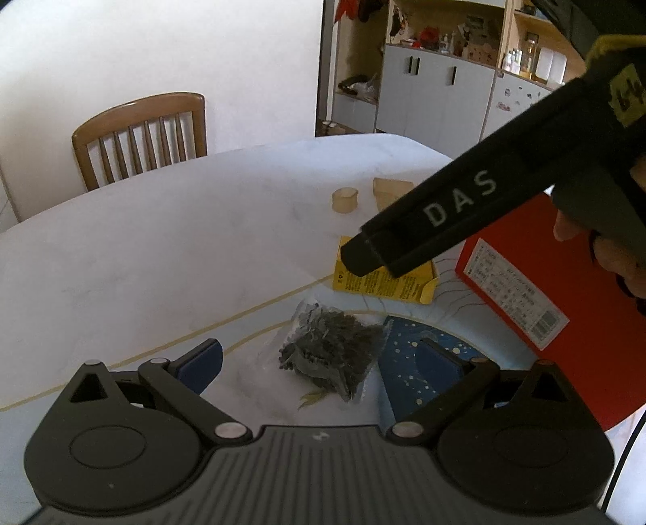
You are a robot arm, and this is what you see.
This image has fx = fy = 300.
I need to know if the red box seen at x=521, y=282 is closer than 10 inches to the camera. Yes.
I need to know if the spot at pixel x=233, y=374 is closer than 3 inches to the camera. No.
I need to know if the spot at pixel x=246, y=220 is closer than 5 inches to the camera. No.
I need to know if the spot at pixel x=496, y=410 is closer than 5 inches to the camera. Yes.
